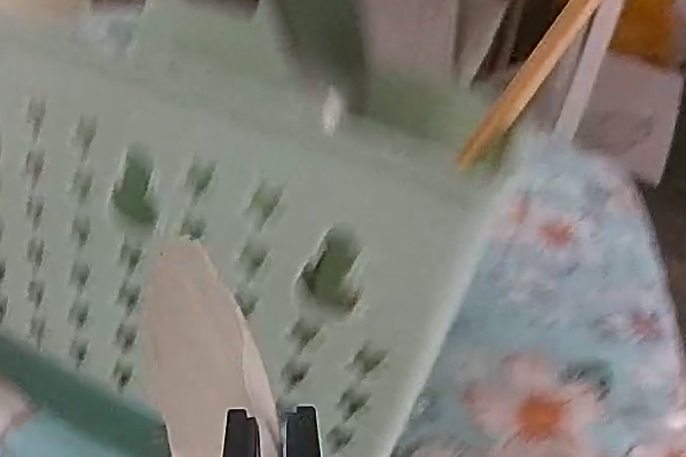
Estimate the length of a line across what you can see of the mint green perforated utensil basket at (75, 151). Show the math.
Physical size ≈ 14.4 cm
Edge pixels: (100, 436), (237, 16)
Size in pixels = sqrt((237 - 100)^2 + (436 - 16)^2) = 442 px
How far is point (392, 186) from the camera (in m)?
0.148
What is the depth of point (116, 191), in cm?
18.2
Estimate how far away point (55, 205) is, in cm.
19.4
